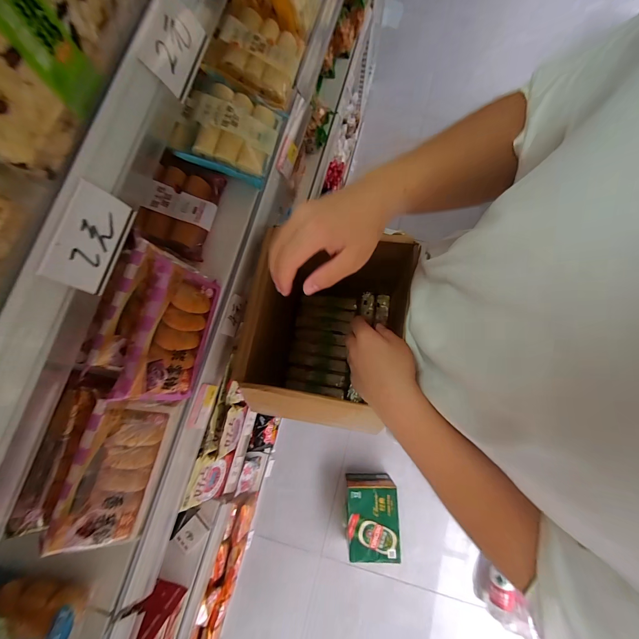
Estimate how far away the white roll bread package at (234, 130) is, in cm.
48.7
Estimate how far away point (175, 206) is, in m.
0.45
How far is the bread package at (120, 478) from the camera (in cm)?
38.5
